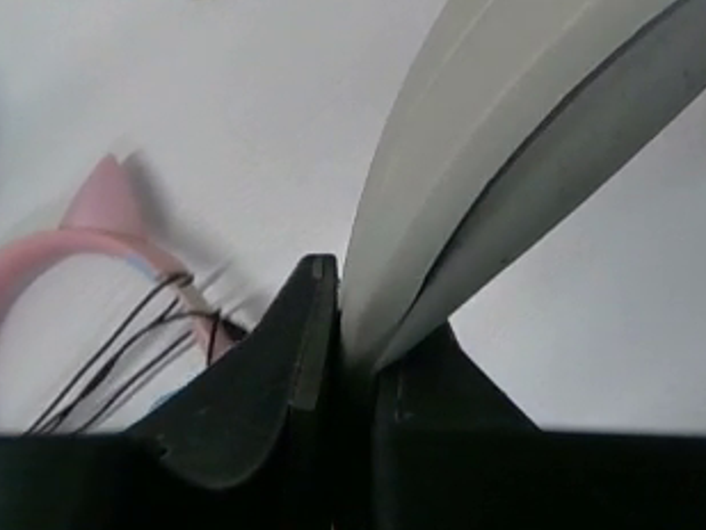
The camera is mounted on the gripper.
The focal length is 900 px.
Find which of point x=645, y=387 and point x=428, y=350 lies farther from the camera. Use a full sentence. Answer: Between point x=645, y=387 and point x=428, y=350, the one lying at greater depth is point x=645, y=387.
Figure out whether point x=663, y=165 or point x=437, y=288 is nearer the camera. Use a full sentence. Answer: Between point x=437, y=288 and point x=663, y=165, the one closer to the camera is point x=437, y=288.
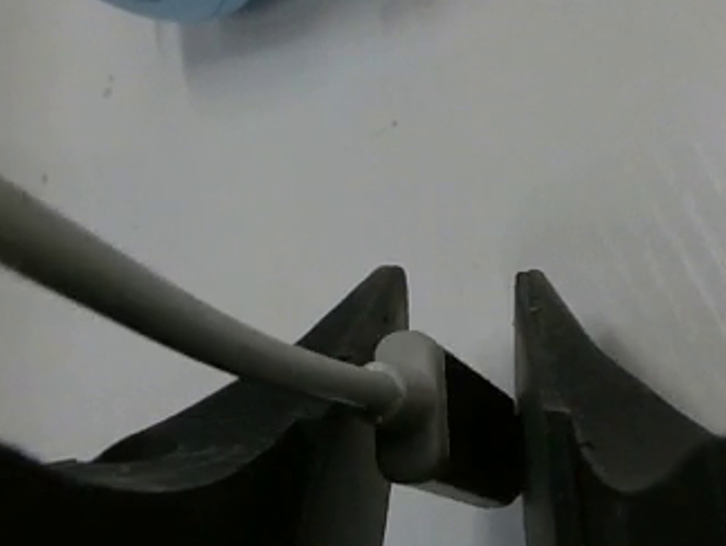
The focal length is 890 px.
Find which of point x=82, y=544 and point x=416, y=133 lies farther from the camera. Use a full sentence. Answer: Between point x=82, y=544 and point x=416, y=133, the one lying at greater depth is point x=416, y=133.
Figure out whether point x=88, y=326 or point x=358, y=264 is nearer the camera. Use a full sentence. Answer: Between point x=358, y=264 and point x=88, y=326, the one closer to the camera is point x=358, y=264.
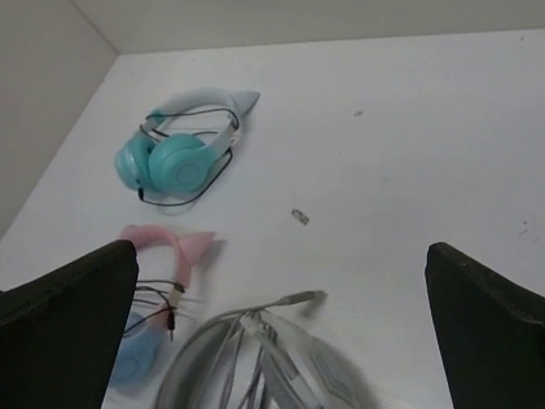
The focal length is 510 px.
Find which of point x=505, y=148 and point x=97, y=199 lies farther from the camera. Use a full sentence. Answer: Between point x=505, y=148 and point x=97, y=199, the one lying at greater depth is point x=97, y=199.
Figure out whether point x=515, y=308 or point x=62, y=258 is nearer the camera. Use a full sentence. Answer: Between point x=62, y=258 and point x=515, y=308, the one closer to the camera is point x=515, y=308.
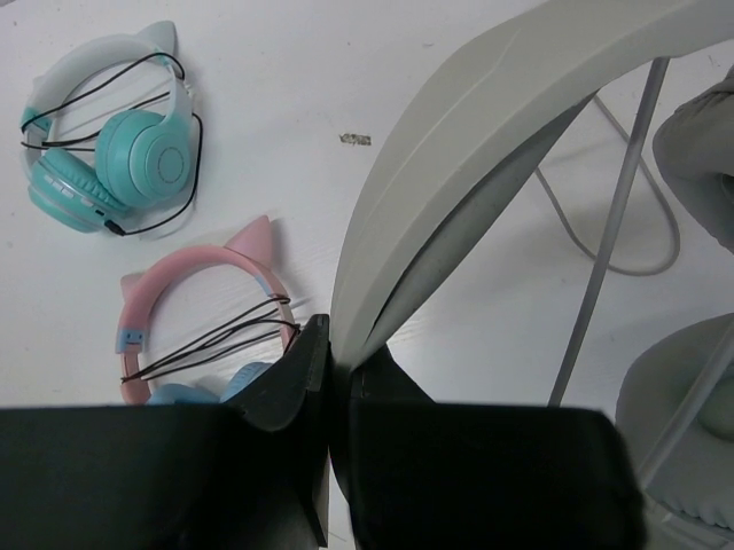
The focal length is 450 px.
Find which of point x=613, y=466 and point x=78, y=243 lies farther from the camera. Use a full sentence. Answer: Between point x=613, y=466 and point x=78, y=243, the one lying at greater depth is point x=78, y=243.
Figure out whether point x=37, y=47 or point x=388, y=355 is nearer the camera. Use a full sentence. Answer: Between point x=388, y=355 and point x=37, y=47, the one closer to the camera is point x=388, y=355.
